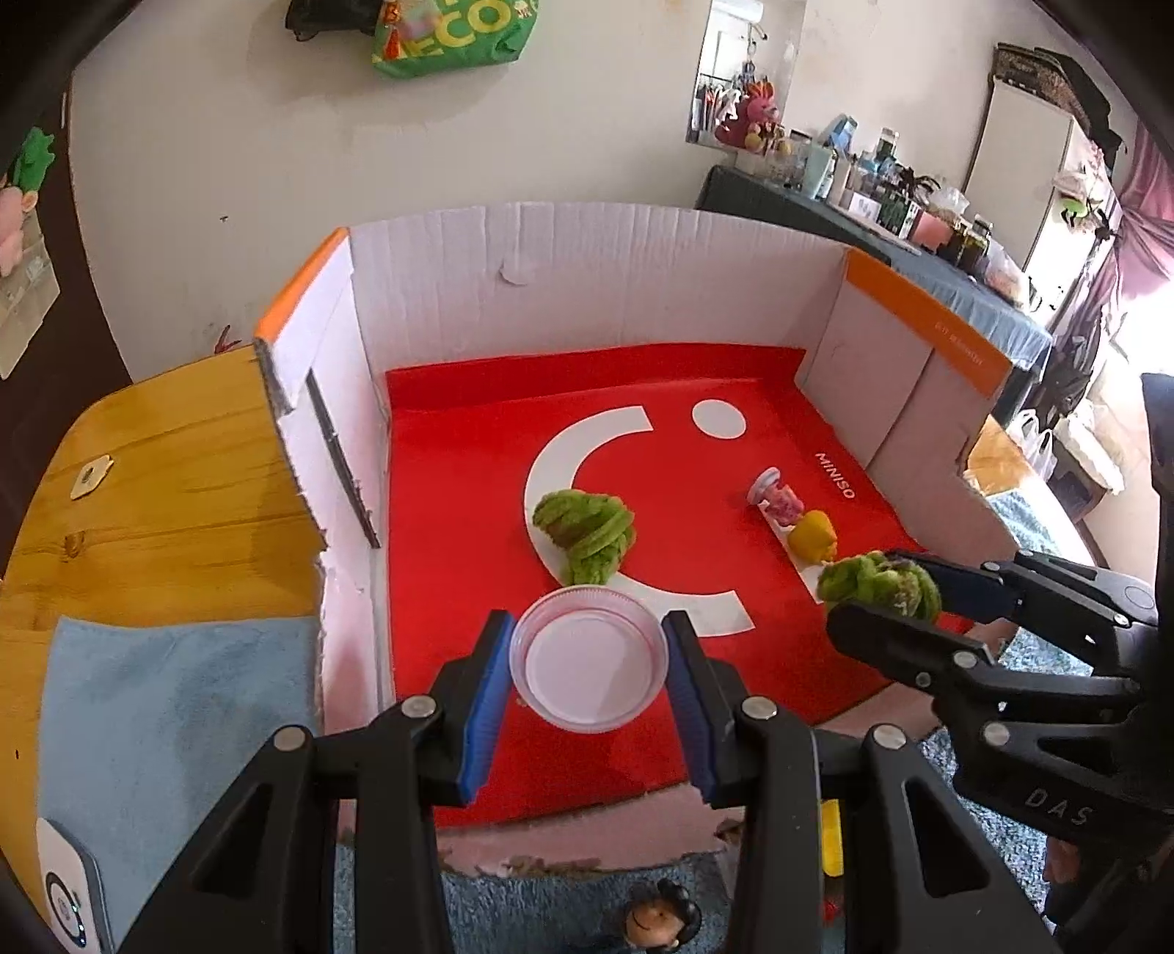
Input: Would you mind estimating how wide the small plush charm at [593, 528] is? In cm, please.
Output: 3.0 centimeters.
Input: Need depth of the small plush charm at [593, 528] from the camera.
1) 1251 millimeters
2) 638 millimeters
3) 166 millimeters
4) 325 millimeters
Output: 3
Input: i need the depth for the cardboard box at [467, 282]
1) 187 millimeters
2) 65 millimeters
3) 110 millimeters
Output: 1
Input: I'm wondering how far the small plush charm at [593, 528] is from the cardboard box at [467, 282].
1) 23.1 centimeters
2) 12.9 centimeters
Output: 2
